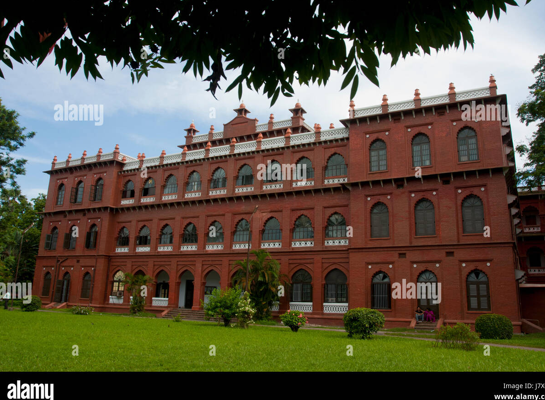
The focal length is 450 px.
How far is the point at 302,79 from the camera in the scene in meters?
4.62

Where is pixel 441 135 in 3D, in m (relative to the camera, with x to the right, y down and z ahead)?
(9.54, -3.62, 24.85)

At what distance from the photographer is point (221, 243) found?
31.5 metres

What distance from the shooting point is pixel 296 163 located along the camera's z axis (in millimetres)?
29863

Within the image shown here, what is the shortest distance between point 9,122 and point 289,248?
17.2m

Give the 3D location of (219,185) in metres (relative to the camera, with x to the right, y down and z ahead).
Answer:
(-3.86, -1.09, 32.73)

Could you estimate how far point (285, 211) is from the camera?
29.5 m

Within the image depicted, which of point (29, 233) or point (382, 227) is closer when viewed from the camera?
point (382, 227)

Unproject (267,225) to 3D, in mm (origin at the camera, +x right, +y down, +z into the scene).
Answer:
(-347, 1704, 30039)

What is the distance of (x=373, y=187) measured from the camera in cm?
2626

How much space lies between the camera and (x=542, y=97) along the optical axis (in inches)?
887

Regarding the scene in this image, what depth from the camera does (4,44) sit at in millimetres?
3684

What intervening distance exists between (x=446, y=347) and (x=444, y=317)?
9113 millimetres

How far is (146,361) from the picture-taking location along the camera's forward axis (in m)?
9.67

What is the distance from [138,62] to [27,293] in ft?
134

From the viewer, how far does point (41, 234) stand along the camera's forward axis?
3973cm

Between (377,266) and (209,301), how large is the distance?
31.3 ft

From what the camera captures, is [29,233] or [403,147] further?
[29,233]

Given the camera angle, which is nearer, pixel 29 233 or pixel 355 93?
pixel 355 93

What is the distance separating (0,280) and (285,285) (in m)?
24.3
